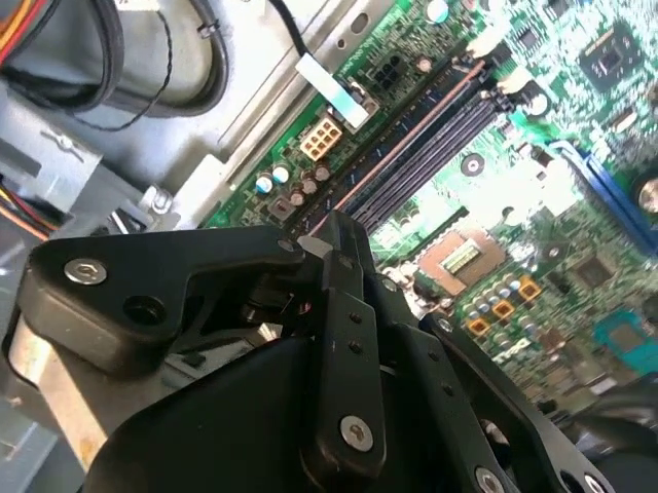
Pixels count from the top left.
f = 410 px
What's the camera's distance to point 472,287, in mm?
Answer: I'd say 240 mm.
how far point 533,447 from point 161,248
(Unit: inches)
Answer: My estimate is 3.5 in.
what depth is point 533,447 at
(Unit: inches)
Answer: It's about 3.3 in away.
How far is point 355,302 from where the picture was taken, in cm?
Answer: Its depth is about 9.8 cm.
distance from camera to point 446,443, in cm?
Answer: It's about 6.8 cm away.
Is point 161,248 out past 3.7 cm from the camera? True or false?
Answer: true
